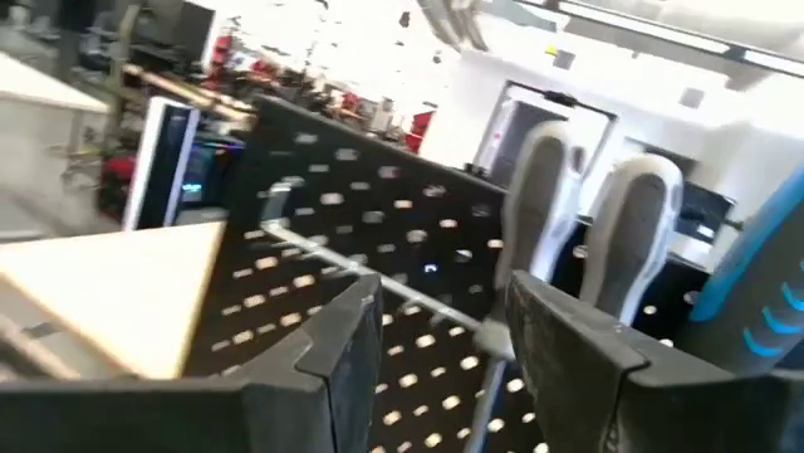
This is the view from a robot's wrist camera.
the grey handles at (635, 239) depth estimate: 16 cm
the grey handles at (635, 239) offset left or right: Right by 8 cm
